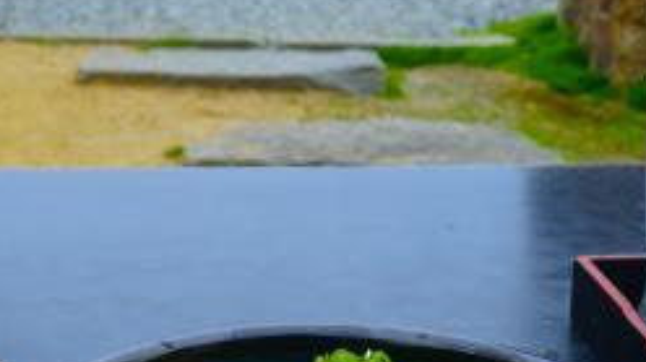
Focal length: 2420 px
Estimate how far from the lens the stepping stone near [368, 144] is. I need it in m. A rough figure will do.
4.2

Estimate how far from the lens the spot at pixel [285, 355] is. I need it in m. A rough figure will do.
1.7

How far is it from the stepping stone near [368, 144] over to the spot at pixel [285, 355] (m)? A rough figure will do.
2.6

